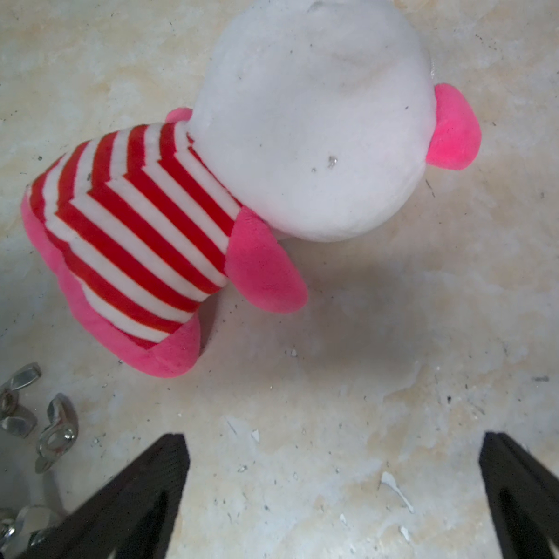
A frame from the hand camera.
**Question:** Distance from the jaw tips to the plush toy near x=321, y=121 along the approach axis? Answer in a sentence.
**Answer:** Moving straight along its axis, the tool tip reaches the level of the plush toy near x=321, y=121 after 0.061 m.

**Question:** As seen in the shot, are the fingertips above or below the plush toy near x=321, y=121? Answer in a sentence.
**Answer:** The fingertips appear below the plush toy near x=321, y=121 in the shot.

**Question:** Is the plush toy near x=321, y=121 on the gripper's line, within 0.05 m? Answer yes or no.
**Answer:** No.

